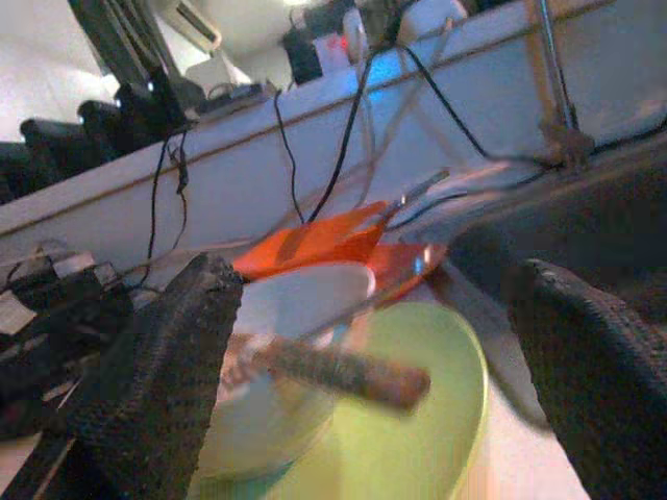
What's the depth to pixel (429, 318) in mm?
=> 273 mm
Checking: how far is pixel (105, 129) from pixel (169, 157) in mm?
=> 150 mm
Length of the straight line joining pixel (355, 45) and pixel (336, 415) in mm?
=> 519 mm
